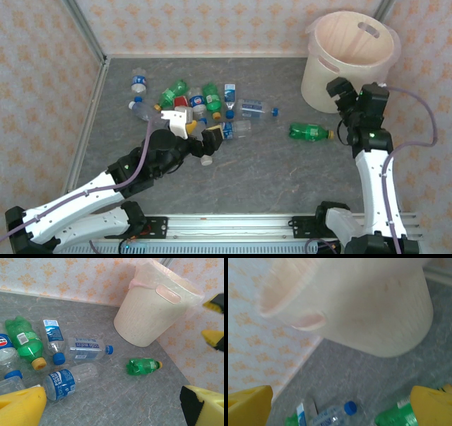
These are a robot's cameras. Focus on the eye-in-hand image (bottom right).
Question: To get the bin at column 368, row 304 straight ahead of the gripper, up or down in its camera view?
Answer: Up

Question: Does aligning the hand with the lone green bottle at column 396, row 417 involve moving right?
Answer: Yes

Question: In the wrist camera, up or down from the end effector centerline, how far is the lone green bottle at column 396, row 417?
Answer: Down: 16.5 cm

